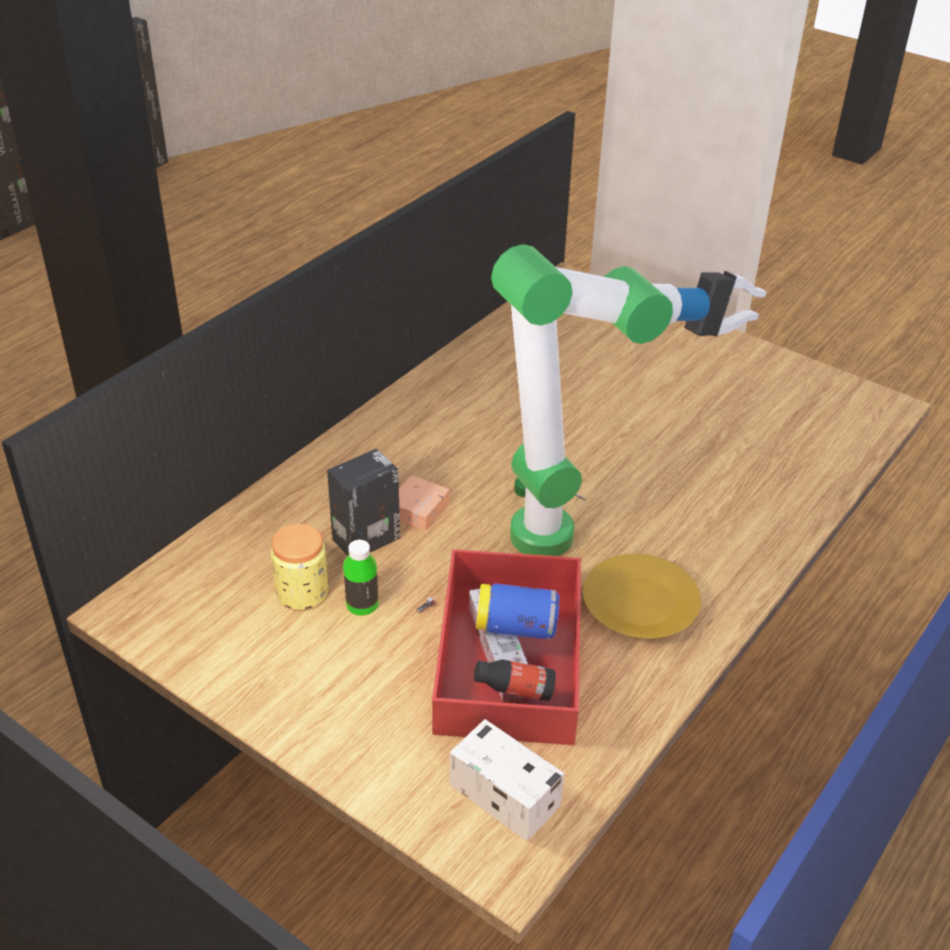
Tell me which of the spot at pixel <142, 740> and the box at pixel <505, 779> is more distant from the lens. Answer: the spot at pixel <142, 740>
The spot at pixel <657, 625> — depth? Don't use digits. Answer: one hundred eighty-eight centimetres
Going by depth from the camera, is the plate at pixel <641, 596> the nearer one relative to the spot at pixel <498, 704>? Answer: no
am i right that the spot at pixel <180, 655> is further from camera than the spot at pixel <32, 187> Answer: no
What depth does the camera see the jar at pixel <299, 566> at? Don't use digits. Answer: one hundred eighty-four centimetres
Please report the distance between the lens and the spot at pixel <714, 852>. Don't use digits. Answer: two hundred thirty centimetres
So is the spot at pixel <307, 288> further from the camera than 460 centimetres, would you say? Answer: no
